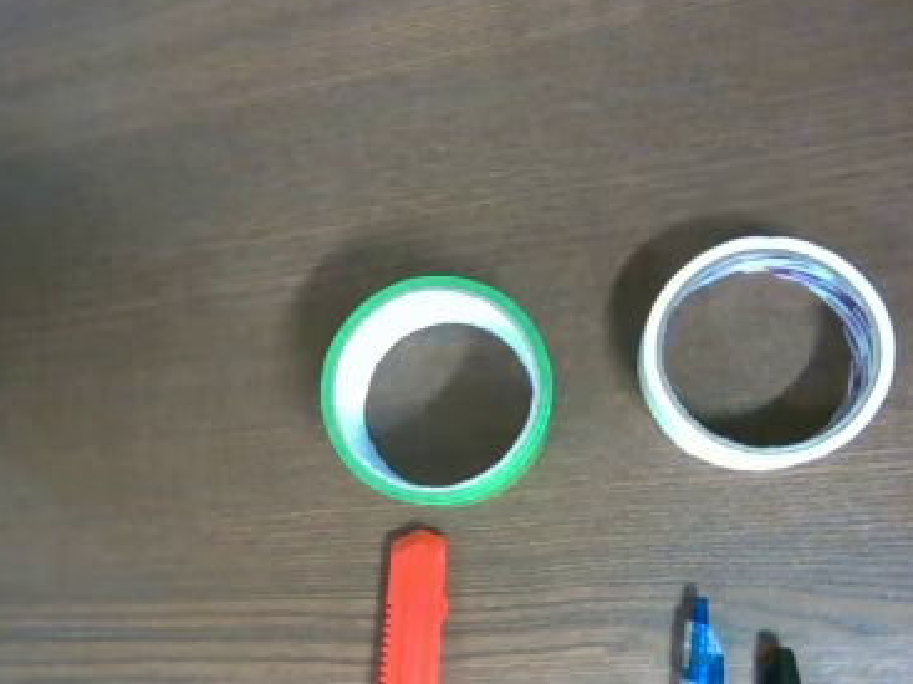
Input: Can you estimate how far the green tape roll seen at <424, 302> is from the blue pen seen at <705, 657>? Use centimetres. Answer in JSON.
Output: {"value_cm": 18.1}
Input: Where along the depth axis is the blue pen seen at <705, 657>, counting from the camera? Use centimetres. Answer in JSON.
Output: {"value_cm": 32.0}
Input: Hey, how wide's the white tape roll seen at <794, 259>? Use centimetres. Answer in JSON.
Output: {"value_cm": 9.3}
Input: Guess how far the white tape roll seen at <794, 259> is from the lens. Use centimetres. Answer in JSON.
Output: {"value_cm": 31.7}
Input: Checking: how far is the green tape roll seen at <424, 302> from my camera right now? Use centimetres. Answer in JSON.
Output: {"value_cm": 32.8}
